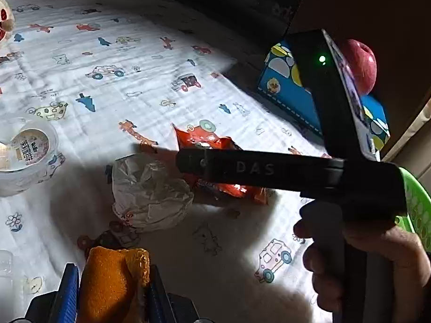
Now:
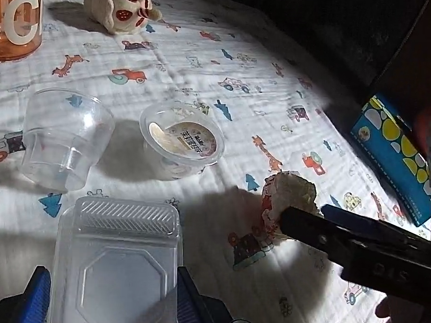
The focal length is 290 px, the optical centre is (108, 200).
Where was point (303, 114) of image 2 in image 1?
[193, 82]
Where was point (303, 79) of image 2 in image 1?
[200, 46]
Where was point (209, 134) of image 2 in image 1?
[44, 137]
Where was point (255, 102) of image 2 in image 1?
[129, 84]
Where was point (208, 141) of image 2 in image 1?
[42, 145]
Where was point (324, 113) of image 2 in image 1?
[222, 75]
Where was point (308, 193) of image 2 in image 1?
[150, 176]
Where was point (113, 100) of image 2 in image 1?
out of view
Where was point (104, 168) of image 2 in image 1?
out of view
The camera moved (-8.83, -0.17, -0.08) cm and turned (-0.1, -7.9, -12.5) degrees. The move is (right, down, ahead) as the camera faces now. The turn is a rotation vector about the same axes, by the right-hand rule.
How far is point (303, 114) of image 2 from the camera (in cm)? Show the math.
Same point in image 1: (193, 82)
Lens distortion: too large to triangulate
Depth ≈ 33.7 cm
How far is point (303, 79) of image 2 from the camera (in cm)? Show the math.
Same point in image 1: (200, 46)
Lens distortion: too large to triangulate
Depth ≈ 42.3 cm
